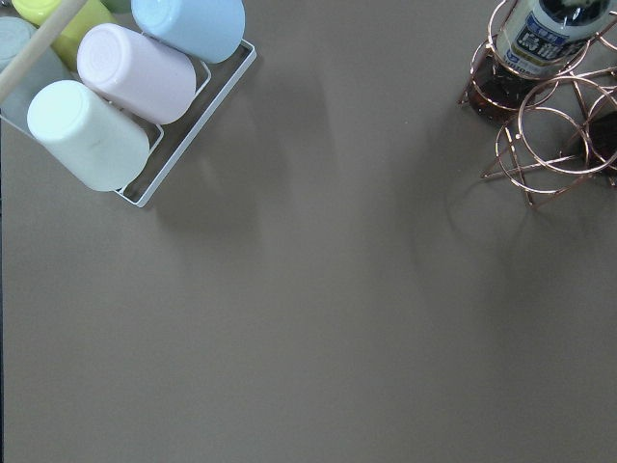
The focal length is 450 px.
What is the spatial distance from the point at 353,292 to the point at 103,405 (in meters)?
0.286

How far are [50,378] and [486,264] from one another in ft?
1.558

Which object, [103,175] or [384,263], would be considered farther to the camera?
[384,263]

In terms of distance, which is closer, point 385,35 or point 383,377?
point 383,377

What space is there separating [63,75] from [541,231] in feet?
1.628

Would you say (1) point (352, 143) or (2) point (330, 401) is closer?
(2) point (330, 401)

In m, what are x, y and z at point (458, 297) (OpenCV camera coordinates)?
(0.153, 0.065, 0.459)

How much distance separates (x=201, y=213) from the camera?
0.499m

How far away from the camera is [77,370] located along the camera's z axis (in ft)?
1.563

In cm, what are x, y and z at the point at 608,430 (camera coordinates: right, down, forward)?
(28.6, 18.7, 42.4)

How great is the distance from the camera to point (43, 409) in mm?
471

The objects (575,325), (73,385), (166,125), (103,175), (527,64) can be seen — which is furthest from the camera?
(166,125)

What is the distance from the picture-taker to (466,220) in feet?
1.553

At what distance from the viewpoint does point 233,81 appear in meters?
0.523

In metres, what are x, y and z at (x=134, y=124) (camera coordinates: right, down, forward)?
(-0.163, -0.102, 0.419)

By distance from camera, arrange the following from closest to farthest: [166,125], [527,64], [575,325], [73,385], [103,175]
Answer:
1. [527,64]
2. [103,175]
3. [575,325]
4. [73,385]
5. [166,125]

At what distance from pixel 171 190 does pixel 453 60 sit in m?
0.353

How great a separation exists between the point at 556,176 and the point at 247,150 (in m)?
0.336

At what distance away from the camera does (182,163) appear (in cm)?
51.3

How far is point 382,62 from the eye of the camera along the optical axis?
0.516 m

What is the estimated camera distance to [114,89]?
374 millimetres

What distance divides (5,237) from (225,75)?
1.030 feet

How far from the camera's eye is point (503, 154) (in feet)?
1.593
